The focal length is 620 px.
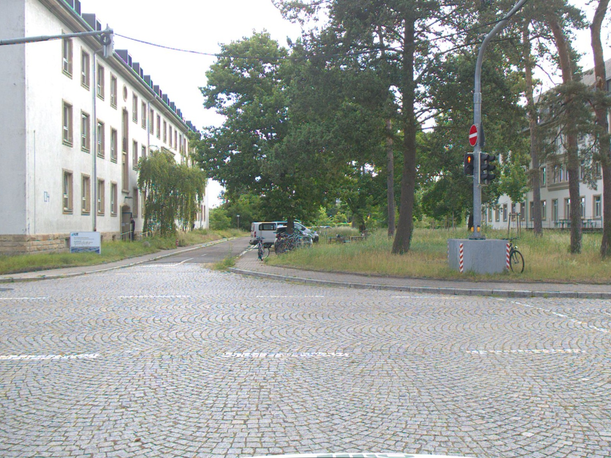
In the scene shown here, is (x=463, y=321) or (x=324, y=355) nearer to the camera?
(x=324, y=355)

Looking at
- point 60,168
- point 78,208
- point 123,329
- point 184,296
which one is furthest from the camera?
point 78,208

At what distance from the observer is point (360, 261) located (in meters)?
22.4

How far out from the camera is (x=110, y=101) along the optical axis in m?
41.2

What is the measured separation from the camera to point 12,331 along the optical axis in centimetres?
916

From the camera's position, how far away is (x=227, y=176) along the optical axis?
118ft

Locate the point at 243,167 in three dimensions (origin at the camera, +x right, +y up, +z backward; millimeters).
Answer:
(-3641, 3482, -36622)

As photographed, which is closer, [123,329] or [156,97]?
[123,329]

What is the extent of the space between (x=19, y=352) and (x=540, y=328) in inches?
281

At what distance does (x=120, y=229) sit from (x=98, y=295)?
1216 inches

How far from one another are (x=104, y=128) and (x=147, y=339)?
1335 inches

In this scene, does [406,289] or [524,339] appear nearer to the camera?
[524,339]

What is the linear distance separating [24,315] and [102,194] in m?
30.2

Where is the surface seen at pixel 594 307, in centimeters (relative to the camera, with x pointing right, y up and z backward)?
(550, -143, -1150)

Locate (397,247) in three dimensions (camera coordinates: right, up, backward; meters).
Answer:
(3.82, -0.73, -25.41)

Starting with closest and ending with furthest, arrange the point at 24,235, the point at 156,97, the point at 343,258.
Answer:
the point at 343,258 < the point at 24,235 < the point at 156,97

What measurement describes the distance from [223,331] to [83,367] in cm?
254

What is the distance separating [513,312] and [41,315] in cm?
819

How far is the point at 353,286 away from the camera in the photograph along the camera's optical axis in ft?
55.0

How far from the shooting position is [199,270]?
73.7 feet

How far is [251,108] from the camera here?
3485cm

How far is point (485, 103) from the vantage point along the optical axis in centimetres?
1996

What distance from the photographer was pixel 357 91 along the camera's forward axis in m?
21.5
